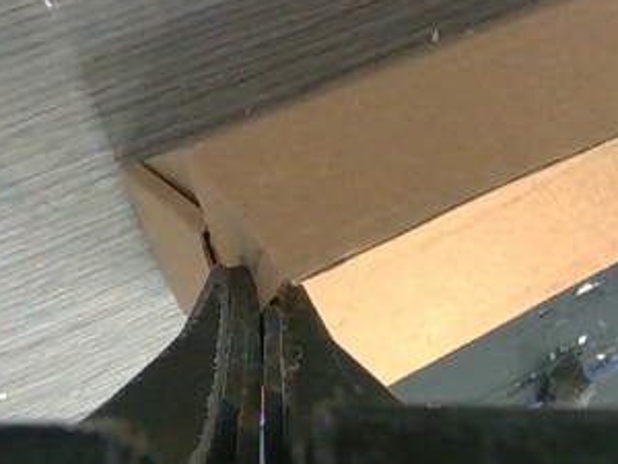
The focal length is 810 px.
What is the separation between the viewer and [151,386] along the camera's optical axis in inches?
3.57

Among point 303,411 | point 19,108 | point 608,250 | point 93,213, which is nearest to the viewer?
point 303,411

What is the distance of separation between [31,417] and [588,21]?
205 millimetres

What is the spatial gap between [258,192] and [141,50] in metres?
0.103

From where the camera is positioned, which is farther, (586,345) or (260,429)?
(586,345)

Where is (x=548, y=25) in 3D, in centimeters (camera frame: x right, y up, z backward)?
(5.0, 4.3, -16.9)

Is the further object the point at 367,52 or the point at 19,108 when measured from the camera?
the point at 367,52

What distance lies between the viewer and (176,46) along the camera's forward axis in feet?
0.758

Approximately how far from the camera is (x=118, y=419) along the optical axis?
0.263 feet

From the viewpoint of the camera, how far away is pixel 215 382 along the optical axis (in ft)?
0.302

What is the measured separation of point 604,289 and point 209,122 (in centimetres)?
21.5

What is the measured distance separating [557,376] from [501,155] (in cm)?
25.2

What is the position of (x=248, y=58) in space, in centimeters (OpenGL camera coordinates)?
(-1.8, 5.3, -24.3)

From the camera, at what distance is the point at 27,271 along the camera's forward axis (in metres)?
0.241

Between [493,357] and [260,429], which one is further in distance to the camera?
[493,357]

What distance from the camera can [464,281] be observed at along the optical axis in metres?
0.175

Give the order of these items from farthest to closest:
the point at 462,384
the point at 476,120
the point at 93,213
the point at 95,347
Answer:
the point at 462,384 → the point at 95,347 → the point at 93,213 → the point at 476,120

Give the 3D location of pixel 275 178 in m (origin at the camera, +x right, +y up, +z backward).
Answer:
(-0.006, 0.010, -0.145)

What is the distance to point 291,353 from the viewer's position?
0.334ft

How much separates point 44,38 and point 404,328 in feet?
0.405

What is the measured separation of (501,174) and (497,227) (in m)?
0.030

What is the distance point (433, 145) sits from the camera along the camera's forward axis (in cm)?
14.9

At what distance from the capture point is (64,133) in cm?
22.7
